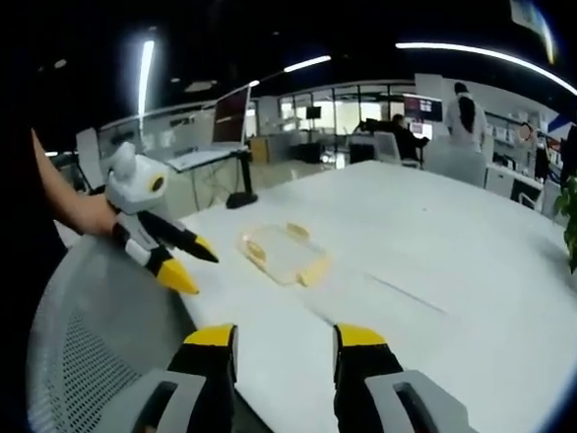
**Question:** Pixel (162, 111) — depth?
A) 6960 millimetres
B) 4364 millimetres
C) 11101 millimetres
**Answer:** B)

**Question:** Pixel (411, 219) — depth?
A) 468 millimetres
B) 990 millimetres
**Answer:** A)

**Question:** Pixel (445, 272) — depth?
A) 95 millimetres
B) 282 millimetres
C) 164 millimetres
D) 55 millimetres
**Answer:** B)

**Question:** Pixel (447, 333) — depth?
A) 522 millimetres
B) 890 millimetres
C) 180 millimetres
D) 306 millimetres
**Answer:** C)

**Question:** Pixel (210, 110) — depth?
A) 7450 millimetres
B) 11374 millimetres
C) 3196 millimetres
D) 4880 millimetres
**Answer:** D)

